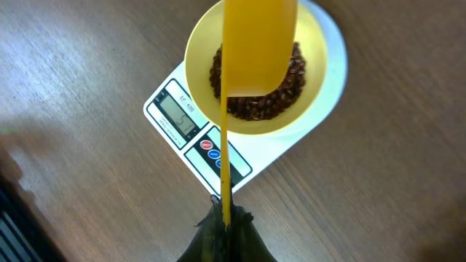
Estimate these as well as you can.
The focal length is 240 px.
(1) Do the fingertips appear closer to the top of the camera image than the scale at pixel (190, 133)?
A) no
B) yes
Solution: A) no
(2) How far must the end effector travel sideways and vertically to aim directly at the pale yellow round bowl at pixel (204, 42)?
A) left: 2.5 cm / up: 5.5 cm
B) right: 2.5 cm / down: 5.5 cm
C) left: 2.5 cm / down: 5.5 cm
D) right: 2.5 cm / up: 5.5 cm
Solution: A) left: 2.5 cm / up: 5.5 cm
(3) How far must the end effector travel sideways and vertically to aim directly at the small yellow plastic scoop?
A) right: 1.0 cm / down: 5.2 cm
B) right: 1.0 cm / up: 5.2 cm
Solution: B) right: 1.0 cm / up: 5.2 cm
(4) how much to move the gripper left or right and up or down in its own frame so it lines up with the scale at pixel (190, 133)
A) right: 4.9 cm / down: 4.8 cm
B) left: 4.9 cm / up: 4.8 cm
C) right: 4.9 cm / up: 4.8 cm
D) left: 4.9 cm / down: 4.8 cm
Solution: D) left: 4.9 cm / down: 4.8 cm
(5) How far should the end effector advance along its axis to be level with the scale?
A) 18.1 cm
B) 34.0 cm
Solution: A) 18.1 cm
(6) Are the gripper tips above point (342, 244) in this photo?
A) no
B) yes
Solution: B) yes
